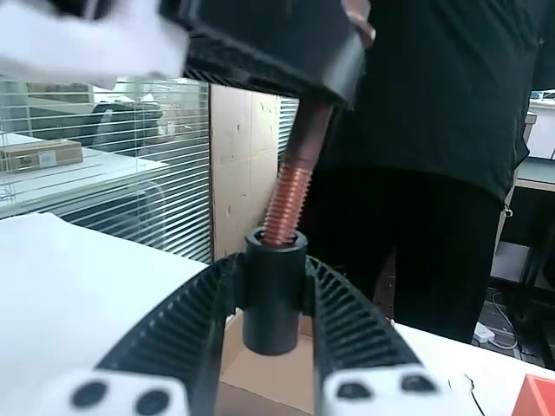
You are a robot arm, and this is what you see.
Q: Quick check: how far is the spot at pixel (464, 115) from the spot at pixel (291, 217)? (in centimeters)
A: roughly 66.9 cm
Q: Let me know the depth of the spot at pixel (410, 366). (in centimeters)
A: roughly 8.3 cm
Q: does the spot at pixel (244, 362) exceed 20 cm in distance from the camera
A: yes
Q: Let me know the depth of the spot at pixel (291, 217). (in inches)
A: roughly 5.1 in
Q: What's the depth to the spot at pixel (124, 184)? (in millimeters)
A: roughly 951 mm
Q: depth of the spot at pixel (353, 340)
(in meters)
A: roughly 0.093 m
